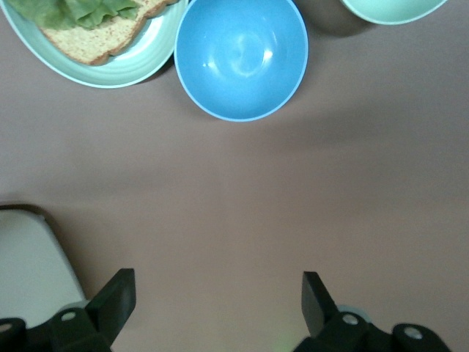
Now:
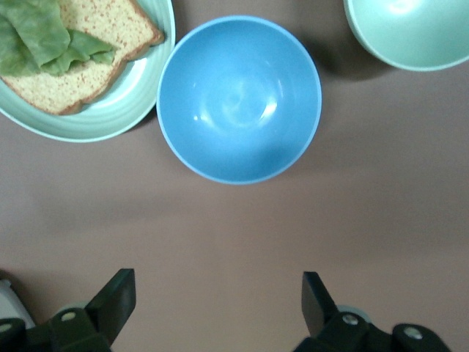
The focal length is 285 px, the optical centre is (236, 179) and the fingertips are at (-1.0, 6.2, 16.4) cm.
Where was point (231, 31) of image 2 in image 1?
out of view
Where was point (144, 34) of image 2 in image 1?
out of view
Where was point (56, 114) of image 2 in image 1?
[87, 63]
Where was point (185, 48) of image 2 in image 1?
[197, 6]
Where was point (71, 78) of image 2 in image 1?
[101, 31]
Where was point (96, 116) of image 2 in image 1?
[120, 67]
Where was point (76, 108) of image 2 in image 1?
[104, 59]
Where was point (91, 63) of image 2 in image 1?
[118, 19]
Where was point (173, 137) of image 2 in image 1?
[187, 83]
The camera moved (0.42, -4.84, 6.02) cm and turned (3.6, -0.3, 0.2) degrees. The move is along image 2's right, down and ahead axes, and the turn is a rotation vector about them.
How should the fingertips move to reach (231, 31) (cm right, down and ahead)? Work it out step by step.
Match in image 1: out of view, so can't triangulate
Depth by eye: about 23.1 cm
Right of the camera = (x - centre x) * depth / focal length = (231 - 236) * 23.1 / 285 = -0.4 cm
Down from the camera = (y - centre y) * depth / focal length = (31 - 179) * 23.1 / 285 = -12.0 cm
Offset = (right, down, depth) - fingertips = (-0.4, -12.0, 23.1) - (-1.0, 6.2, 16.4) = (0.6, -18.2, 6.7) cm
Is that point where the fingertips would close? no
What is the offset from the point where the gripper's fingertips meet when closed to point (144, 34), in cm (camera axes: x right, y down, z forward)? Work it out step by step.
Match in image 1: out of view, so can't triangulate
Depth by eye: about 24.2 cm
Right of the camera = (x - centre x) * depth / focal length = (144 - 236) * 24.2 / 285 = -7.8 cm
Down from the camera = (y - centre y) * depth / focal length = (34 - 179) * 24.2 / 285 = -12.3 cm
Offset = (right, down, depth) - fingertips = (-7.8, -12.3, 24.2) - (-1.0, 6.2, 16.4) = (-6.8, -18.5, 7.8) cm
Is that point where the fingertips would close? no
